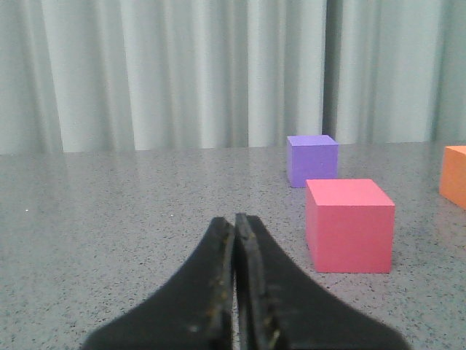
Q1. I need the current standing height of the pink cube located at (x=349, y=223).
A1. 6.1 centimeters.

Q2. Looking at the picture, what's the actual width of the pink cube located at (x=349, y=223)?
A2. 7.5 centimeters.

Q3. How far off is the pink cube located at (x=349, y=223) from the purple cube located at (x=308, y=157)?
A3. 20.1 centimeters.

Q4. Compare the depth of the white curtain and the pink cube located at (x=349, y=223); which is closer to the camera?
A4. The pink cube.

